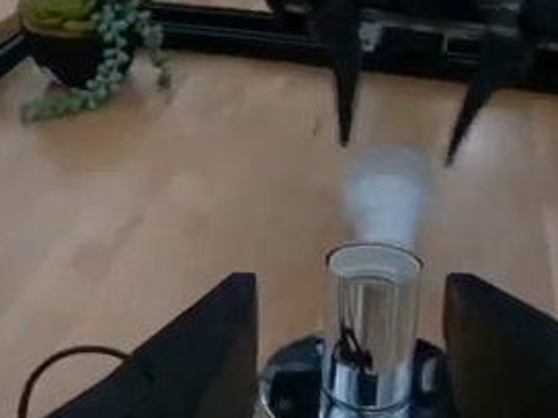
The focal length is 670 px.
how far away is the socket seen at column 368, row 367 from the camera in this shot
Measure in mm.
about 278 mm
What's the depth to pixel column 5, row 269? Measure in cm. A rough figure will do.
about 40 cm
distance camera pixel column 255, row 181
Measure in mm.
about 481 mm
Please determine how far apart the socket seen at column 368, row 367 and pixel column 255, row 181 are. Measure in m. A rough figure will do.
about 0.23 m
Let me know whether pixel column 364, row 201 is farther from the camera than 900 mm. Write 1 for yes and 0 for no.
0
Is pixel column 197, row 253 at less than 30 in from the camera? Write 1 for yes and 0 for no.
1
